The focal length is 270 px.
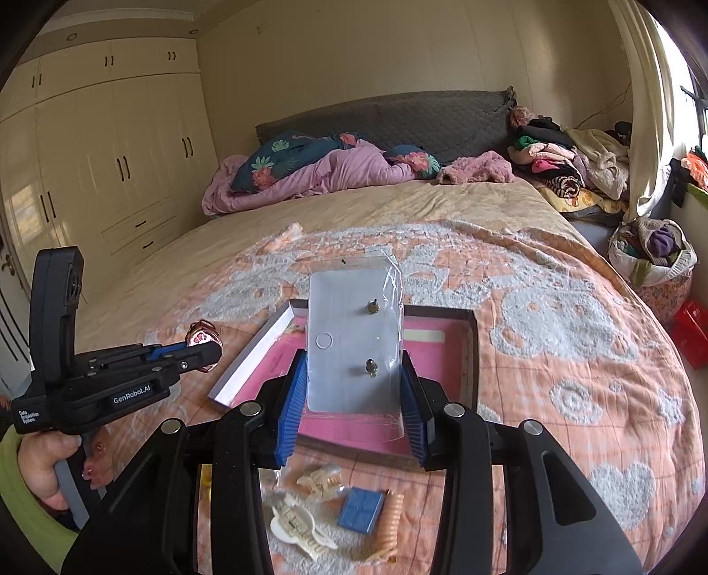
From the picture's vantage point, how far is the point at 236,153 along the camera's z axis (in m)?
2.404

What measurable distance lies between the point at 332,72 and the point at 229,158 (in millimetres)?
1165

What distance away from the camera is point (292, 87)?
1.906 meters

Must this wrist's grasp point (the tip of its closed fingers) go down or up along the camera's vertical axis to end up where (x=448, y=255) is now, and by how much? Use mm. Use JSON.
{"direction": "up", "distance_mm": 114}

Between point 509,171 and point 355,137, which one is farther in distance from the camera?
point 355,137

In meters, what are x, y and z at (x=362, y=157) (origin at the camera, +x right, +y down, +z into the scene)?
(0.058, -0.745, 1.400)

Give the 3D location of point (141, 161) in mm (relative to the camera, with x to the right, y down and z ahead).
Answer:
(-1846, -1131, 1640)

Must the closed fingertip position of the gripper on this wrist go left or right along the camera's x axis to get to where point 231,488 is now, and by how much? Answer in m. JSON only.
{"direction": "left", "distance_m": 0.028}

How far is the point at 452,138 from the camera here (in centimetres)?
160.7

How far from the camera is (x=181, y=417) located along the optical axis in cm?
29.7

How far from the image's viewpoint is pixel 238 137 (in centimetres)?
230.2

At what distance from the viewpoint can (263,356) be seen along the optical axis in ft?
1.287

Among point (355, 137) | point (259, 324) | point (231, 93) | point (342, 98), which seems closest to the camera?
point (259, 324)

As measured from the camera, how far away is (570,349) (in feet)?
0.937

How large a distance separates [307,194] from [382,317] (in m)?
1.528

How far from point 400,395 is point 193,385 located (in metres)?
0.381

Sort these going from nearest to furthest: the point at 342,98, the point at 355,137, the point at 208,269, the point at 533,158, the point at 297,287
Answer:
the point at 297,287, the point at 208,269, the point at 533,158, the point at 355,137, the point at 342,98

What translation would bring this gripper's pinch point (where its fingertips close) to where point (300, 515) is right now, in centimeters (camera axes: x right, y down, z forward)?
(-4.5, 15.6, 4.0)

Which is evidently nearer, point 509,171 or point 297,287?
point 297,287

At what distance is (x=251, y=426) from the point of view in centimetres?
6.7

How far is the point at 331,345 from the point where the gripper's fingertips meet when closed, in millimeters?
23

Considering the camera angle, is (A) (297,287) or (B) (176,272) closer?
(A) (297,287)

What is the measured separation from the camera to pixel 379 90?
5.723ft

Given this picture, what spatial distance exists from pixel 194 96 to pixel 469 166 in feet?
9.284

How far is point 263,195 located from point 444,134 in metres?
1.306

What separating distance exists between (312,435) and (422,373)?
0.503ft

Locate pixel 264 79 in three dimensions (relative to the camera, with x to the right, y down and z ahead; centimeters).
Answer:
(-83.4, -201.0, 191.0)
